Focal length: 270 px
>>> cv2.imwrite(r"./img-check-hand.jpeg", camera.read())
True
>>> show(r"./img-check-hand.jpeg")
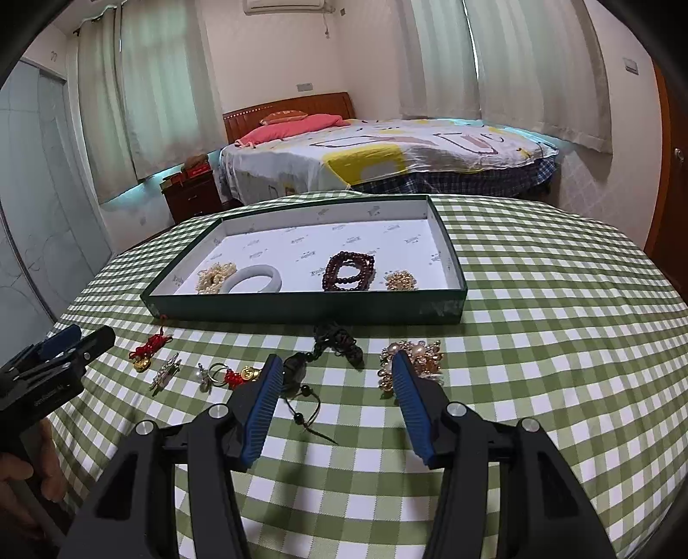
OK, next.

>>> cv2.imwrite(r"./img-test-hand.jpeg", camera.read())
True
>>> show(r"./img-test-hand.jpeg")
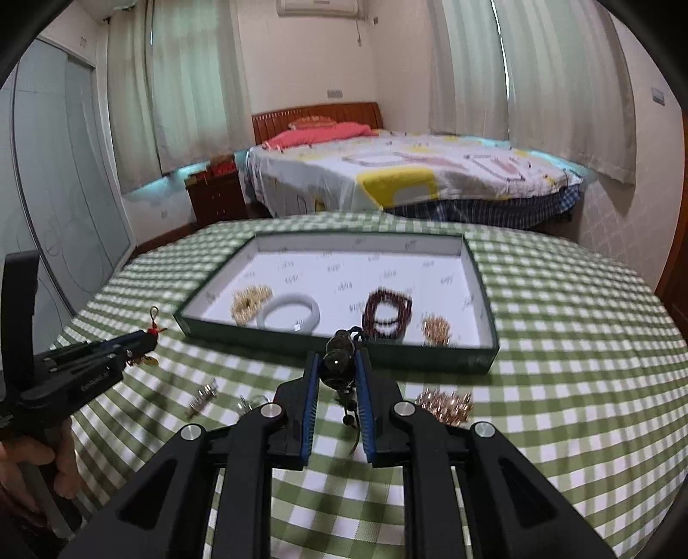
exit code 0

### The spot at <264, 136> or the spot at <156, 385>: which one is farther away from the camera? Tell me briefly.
The spot at <264, 136> is further away.

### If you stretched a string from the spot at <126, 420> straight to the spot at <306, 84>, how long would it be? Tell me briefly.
Roughly 286.3 centimetres in a straight line.

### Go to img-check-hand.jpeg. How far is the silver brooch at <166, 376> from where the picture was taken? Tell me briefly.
Maybe 18.9 centimetres.

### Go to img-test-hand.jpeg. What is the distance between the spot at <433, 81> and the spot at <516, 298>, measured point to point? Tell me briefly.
My estimate is 215.1 centimetres.

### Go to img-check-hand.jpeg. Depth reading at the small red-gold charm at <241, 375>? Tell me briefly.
Approximately 17.8 centimetres.

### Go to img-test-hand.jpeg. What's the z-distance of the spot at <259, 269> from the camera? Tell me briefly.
Close to 38.2 centimetres.

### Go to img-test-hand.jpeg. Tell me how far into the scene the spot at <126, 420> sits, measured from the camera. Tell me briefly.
It's 18.0 centimetres away.

